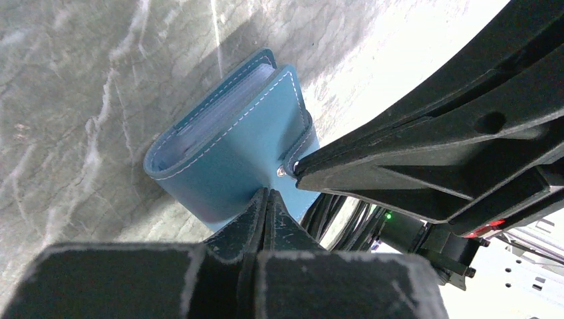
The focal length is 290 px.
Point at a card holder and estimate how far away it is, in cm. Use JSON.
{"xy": [228, 153], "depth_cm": 11.7}
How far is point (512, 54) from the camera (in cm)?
10.1
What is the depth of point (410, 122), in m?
0.121
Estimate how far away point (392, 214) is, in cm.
46.6
